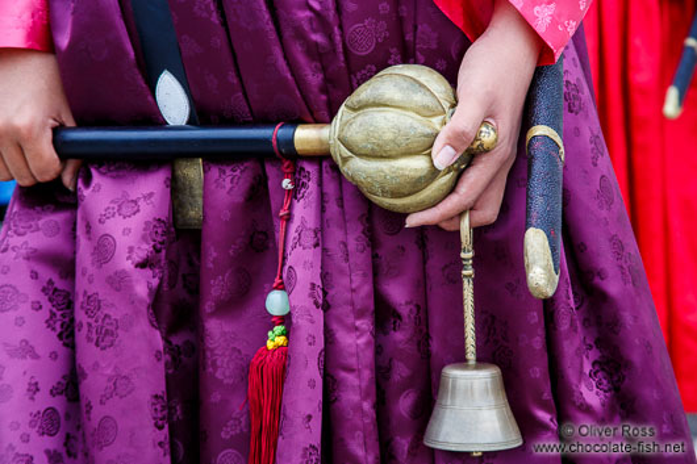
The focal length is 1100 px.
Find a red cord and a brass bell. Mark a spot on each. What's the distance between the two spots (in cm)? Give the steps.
Red cord: pixel (286, 204), depth: about 117.3 cm
Brass bell: pixel (471, 385), depth: about 110.3 cm
Difference in the image plane: about 26.4 cm
Depth difference = 117.3 - 110.3 = 7.0 cm
Total distance = sqrt(difference in the image plane^2 + depth difference^2) = sqrt(26.4^2 + 7.0^2) = 27.3 cm
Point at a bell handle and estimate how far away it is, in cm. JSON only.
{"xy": [468, 288], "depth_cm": 112.0}
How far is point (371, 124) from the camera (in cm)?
109.3
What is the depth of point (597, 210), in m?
1.18
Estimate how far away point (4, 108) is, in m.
1.18
